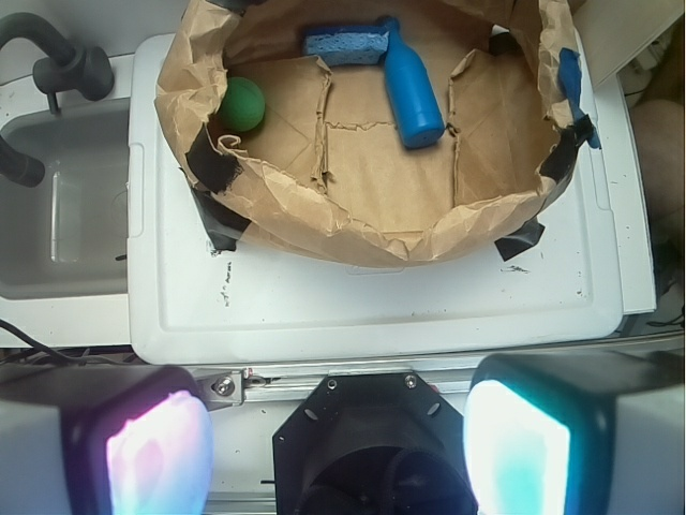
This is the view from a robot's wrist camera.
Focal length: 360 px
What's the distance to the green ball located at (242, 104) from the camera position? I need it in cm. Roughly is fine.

Its depth is about 26 centimeters.

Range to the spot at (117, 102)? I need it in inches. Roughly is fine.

Somewhere near 13 inches.

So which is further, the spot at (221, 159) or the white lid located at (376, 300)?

That's the white lid located at (376, 300).

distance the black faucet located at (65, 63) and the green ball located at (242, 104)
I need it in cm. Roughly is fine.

It comes to 17 centimeters.

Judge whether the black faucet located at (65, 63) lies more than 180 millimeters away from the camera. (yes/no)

yes

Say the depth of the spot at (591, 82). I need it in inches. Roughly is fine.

Approximately 11 inches.

